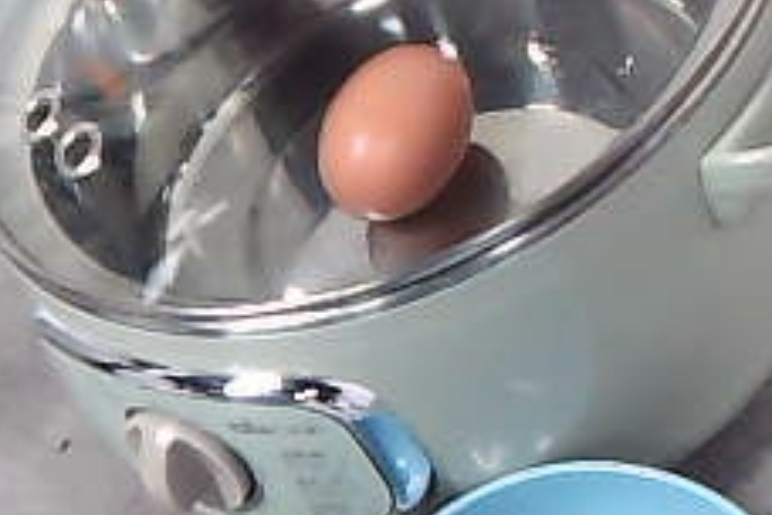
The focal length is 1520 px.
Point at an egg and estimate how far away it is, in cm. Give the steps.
Location: (397, 120)
Edges: (396, 45), (396, 218)
Apparent span = 218 - 45 = 173 px
Real span ≈ 5.1 cm
Depth = focal length · real span / apparent span = 1520 · 5.1 / 173 = 44.8 cm
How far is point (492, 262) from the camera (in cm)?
34.4
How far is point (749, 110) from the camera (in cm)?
35.5
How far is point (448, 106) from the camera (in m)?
0.448
